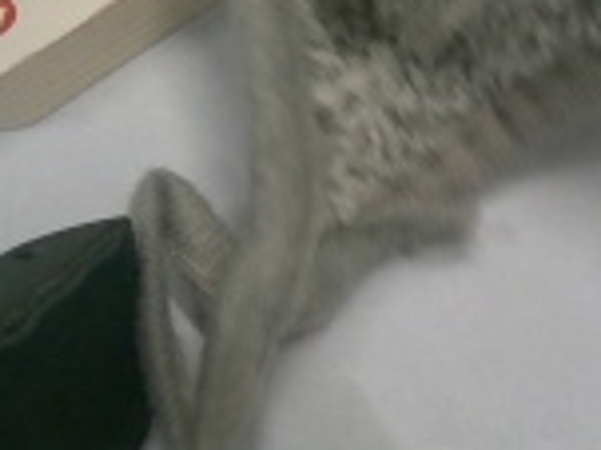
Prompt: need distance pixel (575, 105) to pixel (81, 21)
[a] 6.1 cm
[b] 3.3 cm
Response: [a]

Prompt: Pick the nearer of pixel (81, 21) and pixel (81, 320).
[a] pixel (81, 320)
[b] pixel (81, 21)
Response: [a]

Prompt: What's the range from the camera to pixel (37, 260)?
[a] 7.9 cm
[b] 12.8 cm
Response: [a]

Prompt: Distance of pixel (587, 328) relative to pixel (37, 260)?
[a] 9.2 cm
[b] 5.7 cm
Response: [b]

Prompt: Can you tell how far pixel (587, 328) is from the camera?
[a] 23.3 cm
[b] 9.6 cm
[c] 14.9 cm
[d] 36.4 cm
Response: [b]

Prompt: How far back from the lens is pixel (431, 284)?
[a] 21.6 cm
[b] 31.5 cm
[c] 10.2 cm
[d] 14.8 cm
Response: [c]

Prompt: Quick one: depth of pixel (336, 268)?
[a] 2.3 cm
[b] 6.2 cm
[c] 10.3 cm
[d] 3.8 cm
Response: [c]

